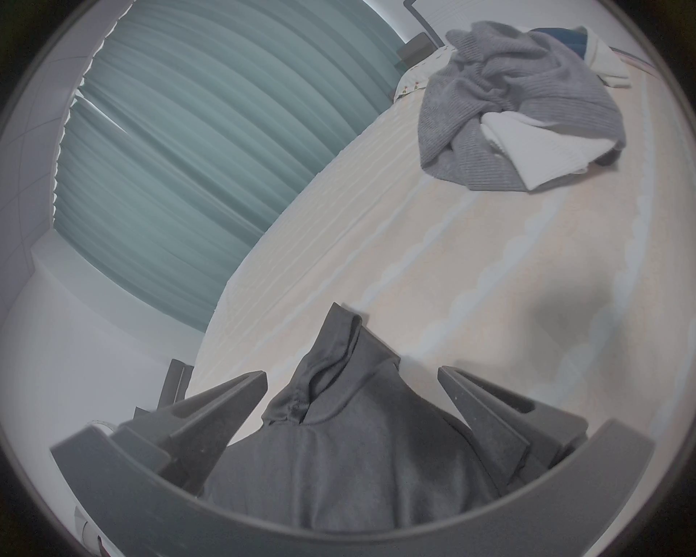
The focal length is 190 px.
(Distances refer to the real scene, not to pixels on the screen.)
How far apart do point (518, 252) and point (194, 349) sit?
2.65 meters

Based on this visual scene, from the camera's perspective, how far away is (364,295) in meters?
0.20

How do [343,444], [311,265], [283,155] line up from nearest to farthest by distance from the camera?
1. [343,444]
2. [311,265]
3. [283,155]

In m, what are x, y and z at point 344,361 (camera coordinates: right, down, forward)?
(-0.002, 0.071, 0.154)

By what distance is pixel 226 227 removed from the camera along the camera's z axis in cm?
129.1

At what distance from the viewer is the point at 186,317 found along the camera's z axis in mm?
1738

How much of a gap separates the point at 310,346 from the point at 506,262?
0.21 m

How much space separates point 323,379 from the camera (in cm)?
15.5

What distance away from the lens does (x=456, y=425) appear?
0.259ft

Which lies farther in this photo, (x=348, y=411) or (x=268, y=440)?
(x=268, y=440)

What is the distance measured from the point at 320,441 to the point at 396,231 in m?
0.23

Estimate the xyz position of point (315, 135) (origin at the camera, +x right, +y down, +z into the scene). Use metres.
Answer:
(-0.212, -0.935, 1.042)

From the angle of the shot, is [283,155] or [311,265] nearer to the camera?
[311,265]

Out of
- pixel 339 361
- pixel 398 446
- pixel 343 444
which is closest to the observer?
pixel 398 446

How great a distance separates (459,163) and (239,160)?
138.6 cm

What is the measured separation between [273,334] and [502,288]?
0.31 meters

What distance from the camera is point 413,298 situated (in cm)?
15.3

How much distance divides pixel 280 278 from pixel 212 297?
1785mm

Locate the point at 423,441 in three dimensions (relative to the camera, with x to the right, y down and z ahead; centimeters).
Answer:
(4.1, 8.7, 7.7)

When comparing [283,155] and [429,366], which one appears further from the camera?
[283,155]

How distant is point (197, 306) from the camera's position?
1.70 m

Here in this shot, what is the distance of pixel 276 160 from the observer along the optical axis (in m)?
1.09

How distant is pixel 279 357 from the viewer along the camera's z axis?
24.5 cm
